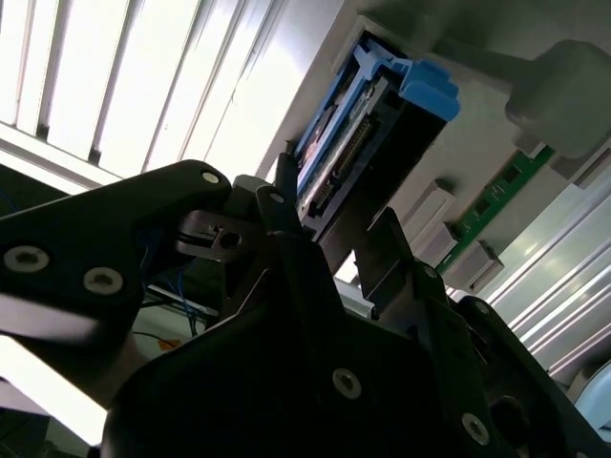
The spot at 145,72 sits 10.1 inches from the camera.
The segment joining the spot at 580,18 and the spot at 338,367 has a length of 10.6 inches.
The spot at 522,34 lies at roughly 9.1 inches from the camera.
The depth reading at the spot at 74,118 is 10.9 inches.
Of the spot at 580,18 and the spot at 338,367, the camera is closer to the spot at 338,367.
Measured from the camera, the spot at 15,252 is 2.5 inches away.
